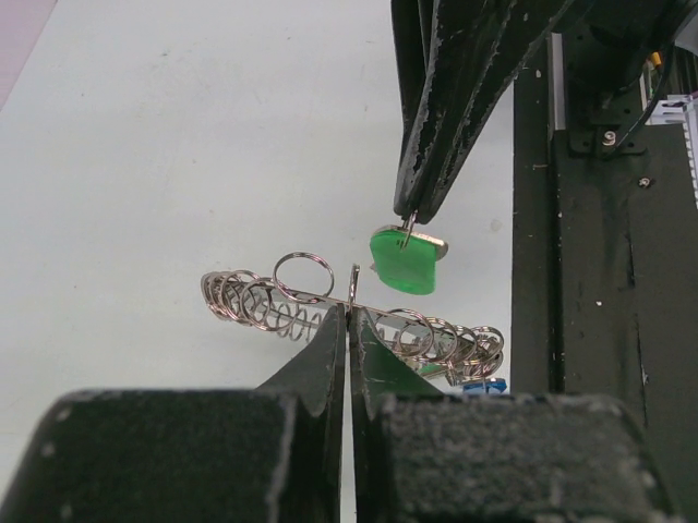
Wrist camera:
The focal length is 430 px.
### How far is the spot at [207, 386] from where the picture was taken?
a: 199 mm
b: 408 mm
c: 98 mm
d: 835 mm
b: 408 mm

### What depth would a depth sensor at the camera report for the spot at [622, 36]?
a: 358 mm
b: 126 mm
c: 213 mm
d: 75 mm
a: 358 mm

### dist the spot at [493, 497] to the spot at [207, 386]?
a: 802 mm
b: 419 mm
b: 419 mm

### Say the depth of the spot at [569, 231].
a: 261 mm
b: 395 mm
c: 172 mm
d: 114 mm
b: 395 mm

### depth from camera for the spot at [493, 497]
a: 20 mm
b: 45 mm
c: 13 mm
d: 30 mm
d: 30 mm

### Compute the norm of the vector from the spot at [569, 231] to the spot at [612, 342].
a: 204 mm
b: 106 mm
b: 106 mm

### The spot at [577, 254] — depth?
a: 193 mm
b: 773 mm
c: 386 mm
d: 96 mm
c: 386 mm

